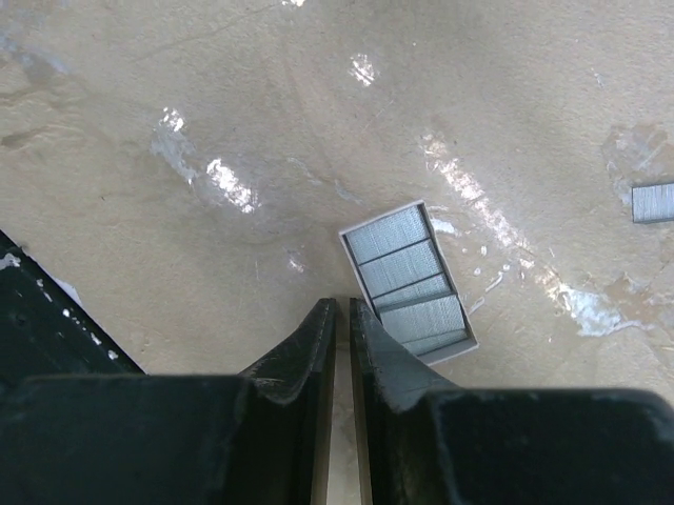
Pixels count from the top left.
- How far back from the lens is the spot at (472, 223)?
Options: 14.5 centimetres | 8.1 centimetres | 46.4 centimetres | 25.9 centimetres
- 14.5 centimetres
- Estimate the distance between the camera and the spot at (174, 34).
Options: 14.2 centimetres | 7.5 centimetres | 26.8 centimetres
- 14.2 centimetres
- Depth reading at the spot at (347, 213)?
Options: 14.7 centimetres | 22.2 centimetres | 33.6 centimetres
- 14.7 centimetres
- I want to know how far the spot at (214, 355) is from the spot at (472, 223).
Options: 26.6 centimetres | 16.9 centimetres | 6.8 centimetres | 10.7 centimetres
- 10.7 centimetres
